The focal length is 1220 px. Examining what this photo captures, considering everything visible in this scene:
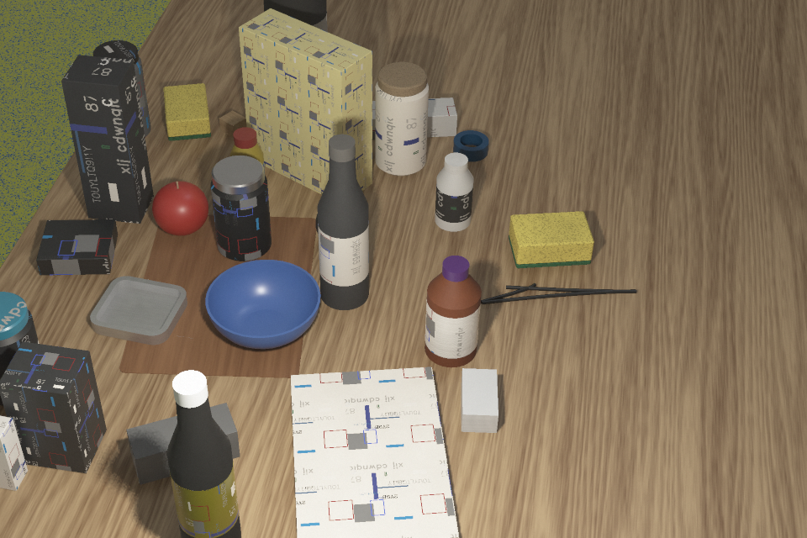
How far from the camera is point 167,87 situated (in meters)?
1.792

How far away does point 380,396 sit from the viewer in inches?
53.59

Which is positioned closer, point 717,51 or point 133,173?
point 133,173

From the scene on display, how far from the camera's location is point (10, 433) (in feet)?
4.083

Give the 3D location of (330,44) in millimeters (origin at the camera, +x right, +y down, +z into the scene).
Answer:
(-92, -284, 1550)

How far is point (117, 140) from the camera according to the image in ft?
4.991

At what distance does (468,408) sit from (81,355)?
0.416 meters

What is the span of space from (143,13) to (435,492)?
7.687ft

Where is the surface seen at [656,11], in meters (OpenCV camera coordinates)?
(0.424, -0.432, 2.048)

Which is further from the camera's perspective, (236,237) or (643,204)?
(643,204)

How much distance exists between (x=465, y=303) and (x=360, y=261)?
156 millimetres

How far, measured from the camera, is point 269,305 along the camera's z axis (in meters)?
1.489

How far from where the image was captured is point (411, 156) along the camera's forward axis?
5.483 ft

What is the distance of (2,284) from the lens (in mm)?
1517

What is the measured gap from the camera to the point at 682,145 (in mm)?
1764

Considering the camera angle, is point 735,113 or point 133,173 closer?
point 133,173

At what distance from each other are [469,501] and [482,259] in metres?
0.387
